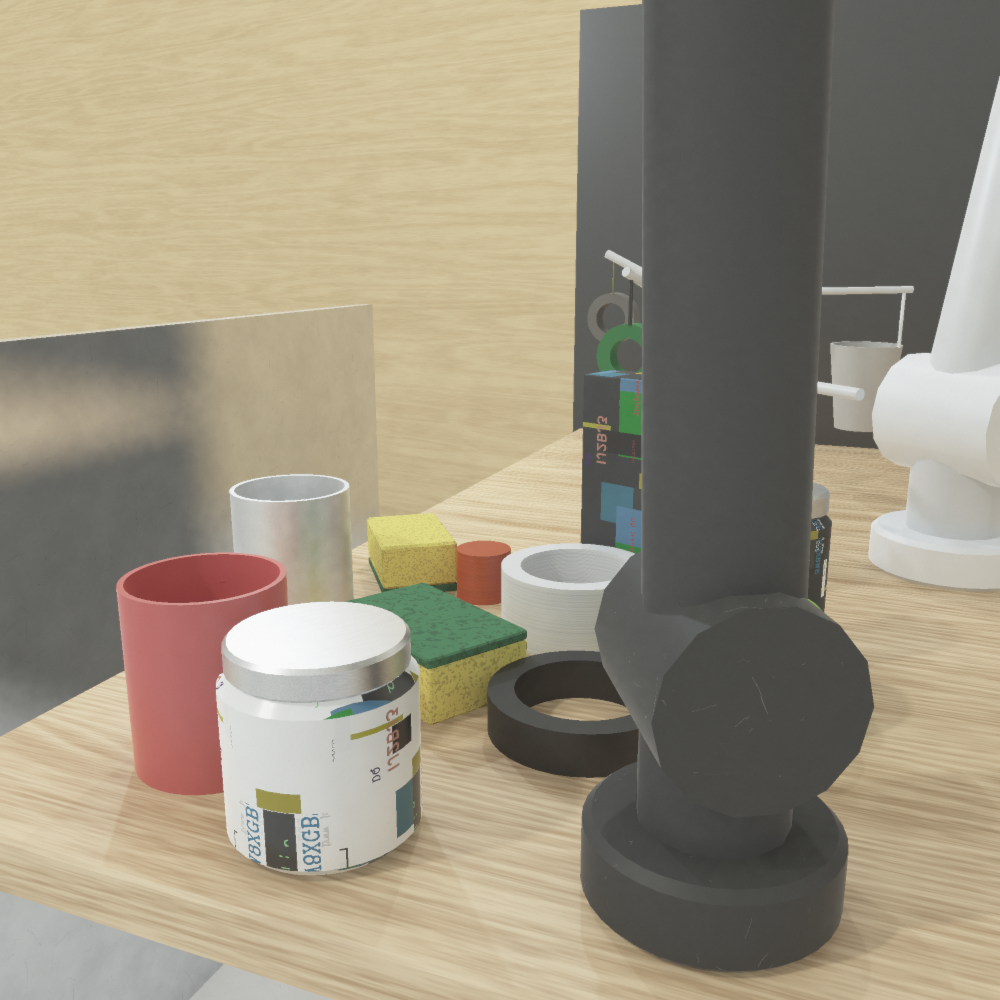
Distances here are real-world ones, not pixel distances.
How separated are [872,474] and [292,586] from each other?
0.76 meters

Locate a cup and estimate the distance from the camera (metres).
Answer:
(860, 374), 1.007 metres

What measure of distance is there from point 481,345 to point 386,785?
2.88 m

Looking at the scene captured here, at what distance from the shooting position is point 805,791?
351 mm

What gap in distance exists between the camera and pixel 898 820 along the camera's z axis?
17.95 inches

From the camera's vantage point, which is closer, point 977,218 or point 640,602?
point 640,602

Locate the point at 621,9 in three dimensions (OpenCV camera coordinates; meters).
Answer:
(0.161, -0.651, 1.302)

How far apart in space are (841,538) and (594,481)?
0.31 metres

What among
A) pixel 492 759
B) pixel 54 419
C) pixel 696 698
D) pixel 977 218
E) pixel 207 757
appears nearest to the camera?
pixel 696 698

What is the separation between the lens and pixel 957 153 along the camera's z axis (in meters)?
1.19

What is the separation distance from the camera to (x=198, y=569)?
529 mm

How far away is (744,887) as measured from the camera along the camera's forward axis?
1.157 ft

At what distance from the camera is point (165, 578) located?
52.0 centimetres

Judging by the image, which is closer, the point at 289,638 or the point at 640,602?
the point at 640,602

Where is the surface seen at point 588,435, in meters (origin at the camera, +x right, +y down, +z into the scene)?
(0.065, -0.047, 0.716)

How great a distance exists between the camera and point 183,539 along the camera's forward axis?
1.20 m

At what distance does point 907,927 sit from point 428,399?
10.081ft

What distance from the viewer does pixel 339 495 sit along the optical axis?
0.68 m

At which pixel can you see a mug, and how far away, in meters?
(298, 532), 0.663 meters
